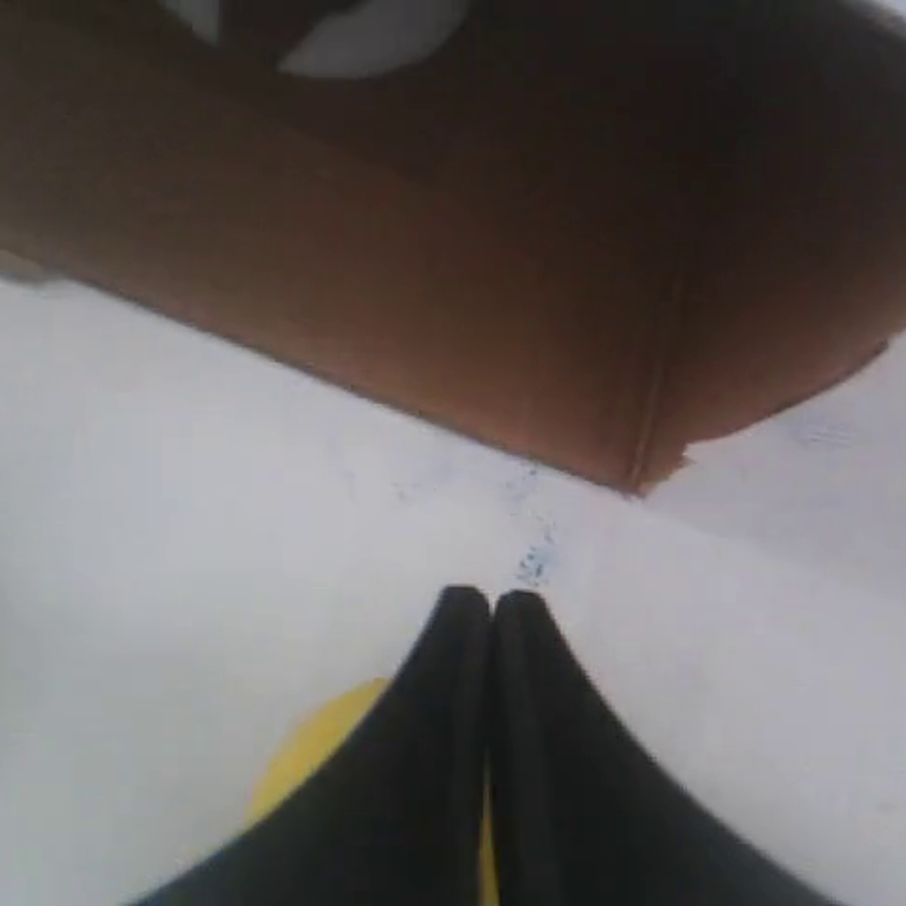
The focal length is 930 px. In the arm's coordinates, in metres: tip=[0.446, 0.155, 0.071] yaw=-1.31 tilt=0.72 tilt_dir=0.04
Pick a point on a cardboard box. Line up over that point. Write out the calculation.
Cardboard box: at (597, 236)
Spot straight below the gripper: (417, 688)
Error right in the picture ≈ 0.038 m
Error up in the picture ≈ 0.103 m
Picture right, in the arm's axes = (cos(yaw), sin(yaw)) = (cos(-1.31), sin(-1.31)) = (0.258, -0.966)
Picture up, in the arm's axes = (-sin(yaw), cos(yaw)) = (0.966, 0.258)
Move = error right × picture right + error up × picture up = 0.038 × (0.258, -0.966) + 0.103 × (0.966, 0.258) = (0.109, -0.010) m
New position = tip + move = (0.446, 0.155) + (0.109, -0.010) = (0.555, 0.145) m
Distance to move = √(0.109² + (-0.010)²) = 0.109 m
Already lined up (within 0.02 m)? 0.109 ≥ 0.02, so no
